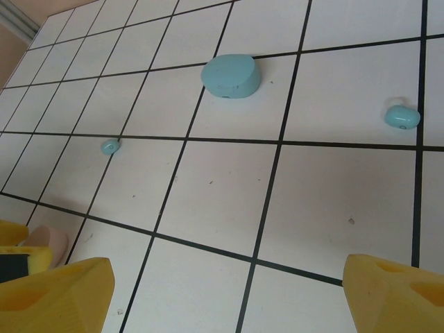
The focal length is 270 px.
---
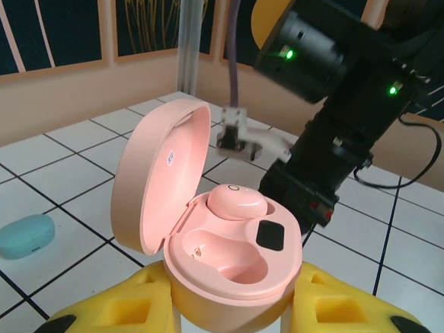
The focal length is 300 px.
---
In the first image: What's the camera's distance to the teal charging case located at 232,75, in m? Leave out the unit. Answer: 0.260
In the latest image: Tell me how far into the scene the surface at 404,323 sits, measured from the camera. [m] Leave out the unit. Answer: 0.059
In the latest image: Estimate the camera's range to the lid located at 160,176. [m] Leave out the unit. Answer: 0.104
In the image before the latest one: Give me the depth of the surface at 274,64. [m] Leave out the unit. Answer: 0.275
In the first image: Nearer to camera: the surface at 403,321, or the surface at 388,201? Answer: surface at 403,321
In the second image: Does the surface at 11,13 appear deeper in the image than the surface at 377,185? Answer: no
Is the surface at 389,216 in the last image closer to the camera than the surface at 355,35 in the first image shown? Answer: no
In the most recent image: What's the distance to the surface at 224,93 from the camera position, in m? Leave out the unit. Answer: 0.847
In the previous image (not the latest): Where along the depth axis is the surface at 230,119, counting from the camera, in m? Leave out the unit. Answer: 0.270
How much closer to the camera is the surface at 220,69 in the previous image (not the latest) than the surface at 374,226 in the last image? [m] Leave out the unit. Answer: 0.198
